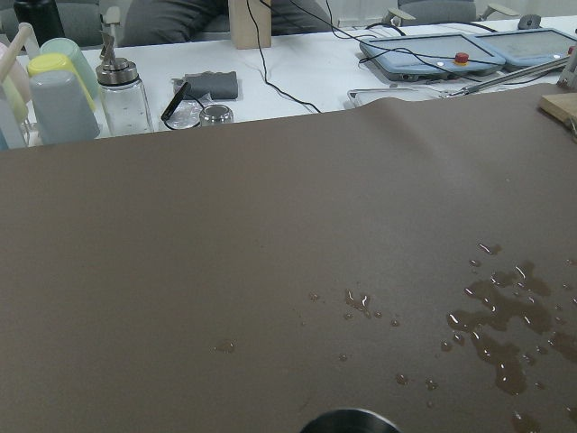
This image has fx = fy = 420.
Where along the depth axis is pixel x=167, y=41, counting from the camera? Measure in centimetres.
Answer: approximately 115.4 centimetres
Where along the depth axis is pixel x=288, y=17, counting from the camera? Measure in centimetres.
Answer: approximately 126.7 centimetres
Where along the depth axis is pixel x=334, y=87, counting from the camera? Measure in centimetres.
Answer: approximately 91.2 centimetres
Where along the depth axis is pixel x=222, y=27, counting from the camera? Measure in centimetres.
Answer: approximately 133.7 centimetres
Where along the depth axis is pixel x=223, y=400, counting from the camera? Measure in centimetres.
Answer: approximately 27.1 centimetres
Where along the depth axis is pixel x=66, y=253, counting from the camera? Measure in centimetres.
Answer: approximately 36.8 centimetres
